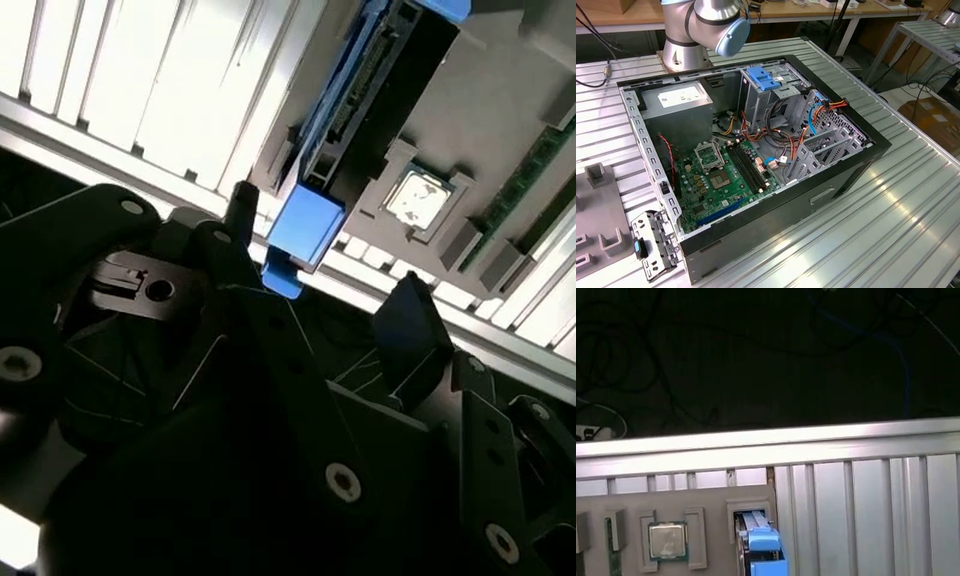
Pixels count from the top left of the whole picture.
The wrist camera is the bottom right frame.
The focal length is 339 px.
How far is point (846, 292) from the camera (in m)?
1.170
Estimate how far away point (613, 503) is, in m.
0.328
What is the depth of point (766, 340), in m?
1.166
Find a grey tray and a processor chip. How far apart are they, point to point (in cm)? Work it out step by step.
Grey tray: at (606, 500), depth ≈ 32.8 cm
Processor chip: at (667, 541), depth ≈ 32.0 cm
Difference across the image ≈ 7.3 cm
Depth difference = 32.8 − 32.0 = 0.8 cm
Distance = √(difference across the image² + depth difference²) = √(7.3² + 0.8²) = 7.3 cm
